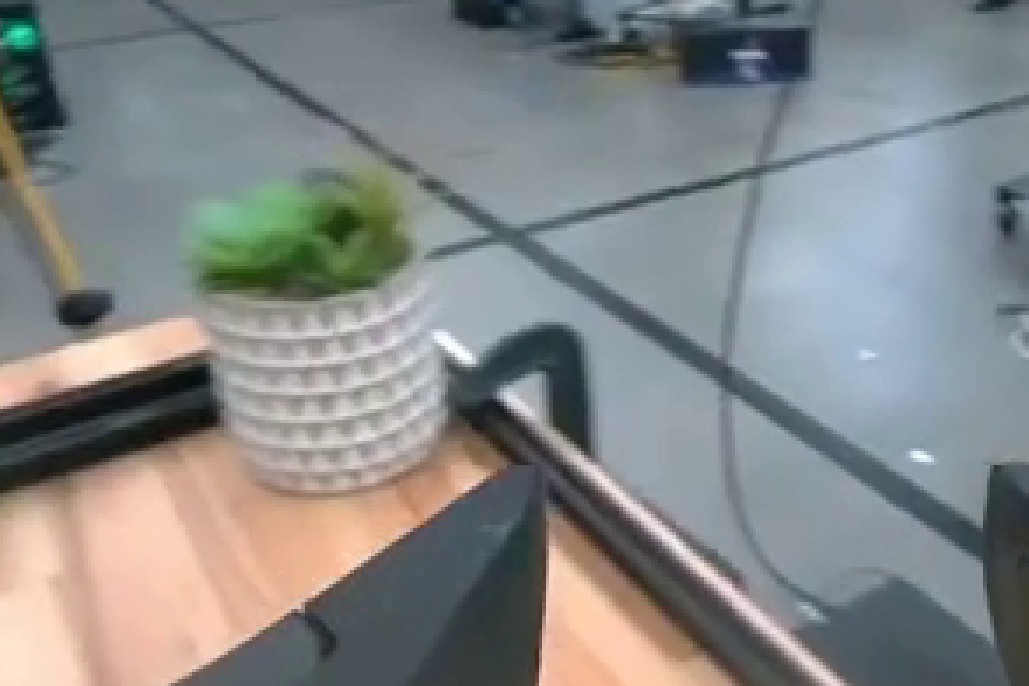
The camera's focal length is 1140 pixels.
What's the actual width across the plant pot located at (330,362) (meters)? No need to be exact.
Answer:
0.13 meters.
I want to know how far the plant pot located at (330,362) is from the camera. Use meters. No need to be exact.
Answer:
0.63 meters.
